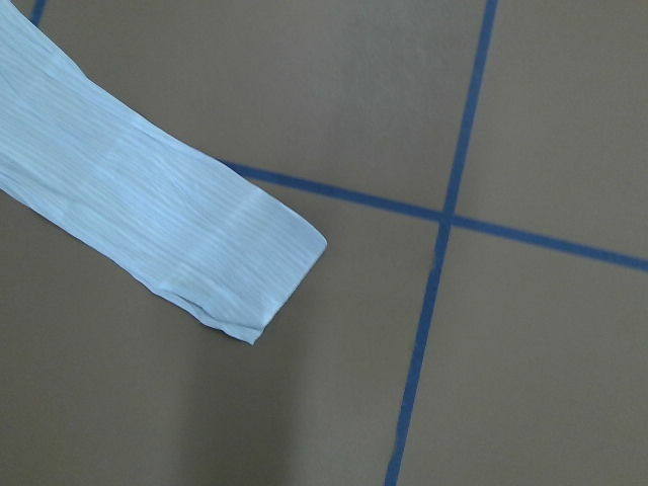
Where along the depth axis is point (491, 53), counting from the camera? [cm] Approx. 41.6 cm.
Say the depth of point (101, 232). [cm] Approx. 40.0 cm.
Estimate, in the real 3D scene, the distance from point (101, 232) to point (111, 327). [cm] Approx. 8.1 cm.
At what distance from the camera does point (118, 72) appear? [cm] Approx. 41.7 cm.
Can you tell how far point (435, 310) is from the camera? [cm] Approx. 39.2 cm.
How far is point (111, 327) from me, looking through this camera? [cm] Approx. 39.2 cm.
